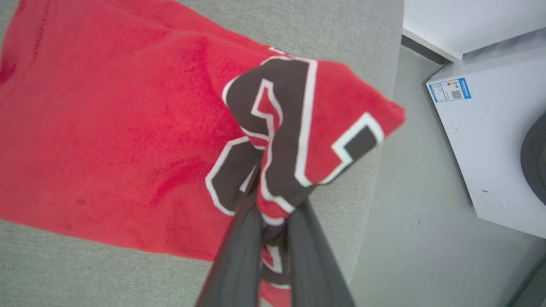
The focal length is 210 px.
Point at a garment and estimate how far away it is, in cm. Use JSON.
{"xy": [107, 128], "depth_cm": 14.7}
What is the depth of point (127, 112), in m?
0.150
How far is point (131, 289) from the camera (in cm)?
16.4
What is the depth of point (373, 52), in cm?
22.1
